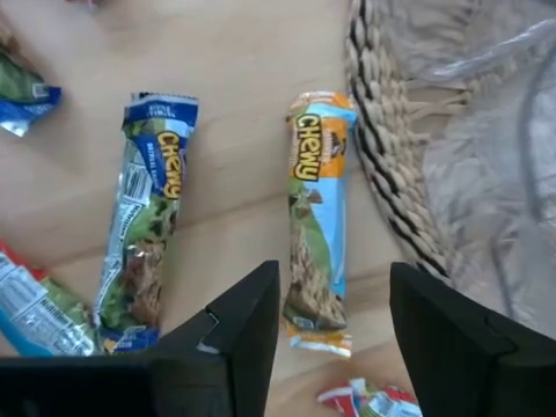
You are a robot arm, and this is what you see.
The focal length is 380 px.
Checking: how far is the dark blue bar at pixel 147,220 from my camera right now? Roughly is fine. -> around 0.19 metres
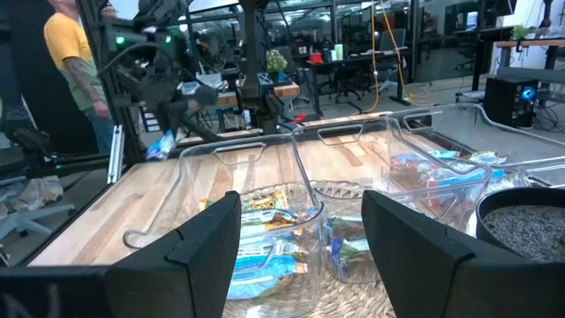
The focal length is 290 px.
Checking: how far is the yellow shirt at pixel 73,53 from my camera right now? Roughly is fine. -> around 1.60 metres
